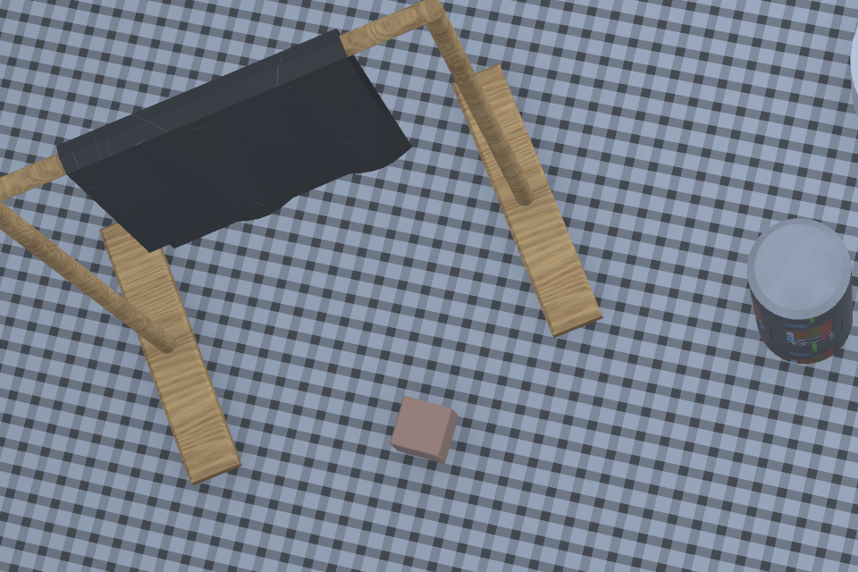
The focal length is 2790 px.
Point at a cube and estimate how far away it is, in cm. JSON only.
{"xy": [424, 429], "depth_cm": 154.6}
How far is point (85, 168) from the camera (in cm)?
125.1
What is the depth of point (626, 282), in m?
1.575
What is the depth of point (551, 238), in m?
1.574
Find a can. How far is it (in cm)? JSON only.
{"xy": [801, 290], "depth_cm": 142.3}
